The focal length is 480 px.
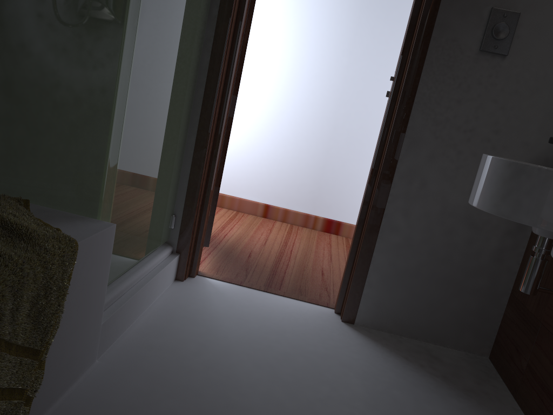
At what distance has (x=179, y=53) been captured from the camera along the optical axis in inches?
68.9

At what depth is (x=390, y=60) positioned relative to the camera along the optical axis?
343 cm

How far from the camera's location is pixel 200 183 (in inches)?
83.7

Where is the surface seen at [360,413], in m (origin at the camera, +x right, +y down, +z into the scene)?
(0.27, 0.65, 1.52)

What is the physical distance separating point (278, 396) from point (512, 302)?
1.12 meters

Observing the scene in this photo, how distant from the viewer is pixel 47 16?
1316 mm

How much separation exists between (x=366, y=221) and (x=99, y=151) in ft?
3.85

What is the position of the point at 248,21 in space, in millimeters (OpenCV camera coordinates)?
(-124, -829, 2134)

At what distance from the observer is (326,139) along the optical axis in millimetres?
3588

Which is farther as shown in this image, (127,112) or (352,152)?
(352,152)

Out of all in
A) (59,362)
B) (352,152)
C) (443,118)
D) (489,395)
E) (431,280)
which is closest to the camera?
(59,362)

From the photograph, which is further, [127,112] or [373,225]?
[373,225]

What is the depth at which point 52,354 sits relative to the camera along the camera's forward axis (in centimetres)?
119

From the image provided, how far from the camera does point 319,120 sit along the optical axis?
3.57 m

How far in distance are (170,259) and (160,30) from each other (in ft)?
3.24

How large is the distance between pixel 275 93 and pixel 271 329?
2109 mm

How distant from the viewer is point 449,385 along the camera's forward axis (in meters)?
1.82

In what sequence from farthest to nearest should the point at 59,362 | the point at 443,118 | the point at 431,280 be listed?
the point at 431,280 → the point at 443,118 → the point at 59,362

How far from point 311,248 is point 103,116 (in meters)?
2.05

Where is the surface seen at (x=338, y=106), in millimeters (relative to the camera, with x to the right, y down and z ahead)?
(456, -747, 3532)

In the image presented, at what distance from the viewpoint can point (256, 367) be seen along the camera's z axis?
1.65 meters

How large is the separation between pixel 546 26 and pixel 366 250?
112 cm
